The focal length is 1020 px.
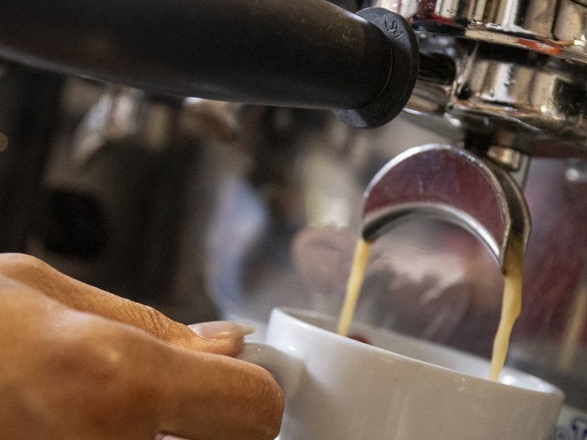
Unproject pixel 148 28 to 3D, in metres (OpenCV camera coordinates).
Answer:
(-0.03, -0.05, 0.24)

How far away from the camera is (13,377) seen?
0.25 metres

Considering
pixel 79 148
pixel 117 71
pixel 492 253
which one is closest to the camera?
pixel 117 71

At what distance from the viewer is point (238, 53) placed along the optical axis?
257 mm

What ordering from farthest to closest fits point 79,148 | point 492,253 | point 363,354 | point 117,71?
1. point 79,148
2. point 492,253
3. point 363,354
4. point 117,71

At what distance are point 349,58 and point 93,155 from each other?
1.10ft

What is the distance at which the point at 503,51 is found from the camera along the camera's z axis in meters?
0.32

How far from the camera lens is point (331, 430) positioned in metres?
0.32

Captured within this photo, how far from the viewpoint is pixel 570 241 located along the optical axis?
0.44m

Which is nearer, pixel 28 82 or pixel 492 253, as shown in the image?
pixel 492 253

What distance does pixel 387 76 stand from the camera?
0.29m

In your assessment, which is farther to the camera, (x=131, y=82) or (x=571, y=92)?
(x=571, y=92)

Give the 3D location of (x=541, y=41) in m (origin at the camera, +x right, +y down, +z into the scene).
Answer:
(0.07, -0.05, 0.31)

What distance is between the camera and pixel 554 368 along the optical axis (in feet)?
1.45

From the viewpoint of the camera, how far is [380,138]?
51 centimetres

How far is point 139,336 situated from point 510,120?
140 millimetres

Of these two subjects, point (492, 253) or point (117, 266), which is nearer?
point (492, 253)

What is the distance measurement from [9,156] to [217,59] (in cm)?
44

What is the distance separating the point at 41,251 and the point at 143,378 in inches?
15.8

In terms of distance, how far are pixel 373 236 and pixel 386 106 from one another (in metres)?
0.11

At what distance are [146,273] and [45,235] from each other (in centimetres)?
7

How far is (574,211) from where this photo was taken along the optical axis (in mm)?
443

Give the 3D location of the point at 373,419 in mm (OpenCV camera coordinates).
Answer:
(25, 62, 314)
